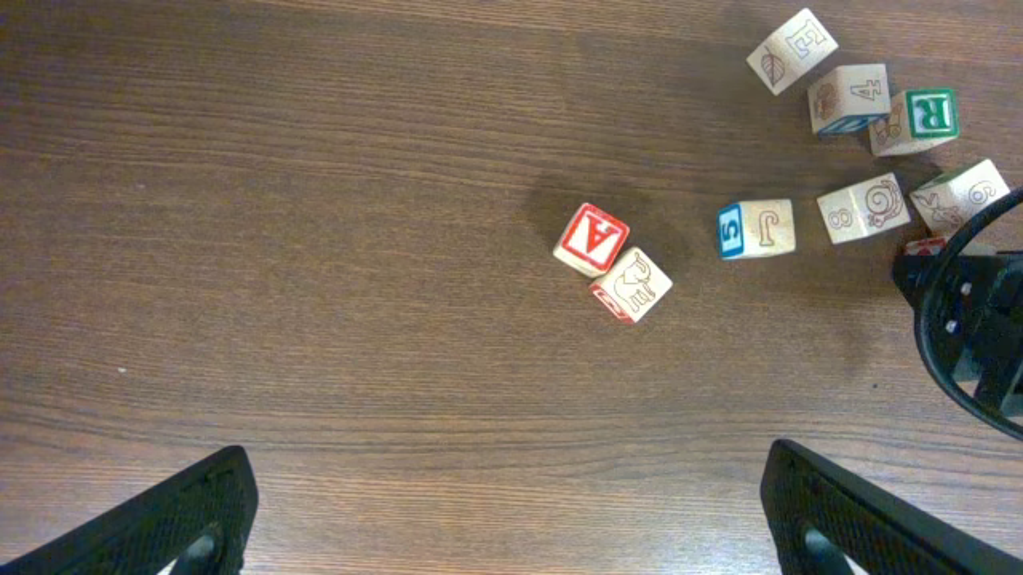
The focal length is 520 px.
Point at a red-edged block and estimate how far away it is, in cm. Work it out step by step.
Pixel: (592, 241)
Edges: (566, 227), (616, 255)
Size in pixels = √((616 - 566)² + (255 - 227)²) = 57 px
True size ≈ 3.2 cm
Distance = focal length · true size / size in pixels = 520 · 3.2 / 57 = 29.2 cm
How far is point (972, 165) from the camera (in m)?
0.308
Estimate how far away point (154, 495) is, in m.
0.072
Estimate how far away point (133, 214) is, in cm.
30.3
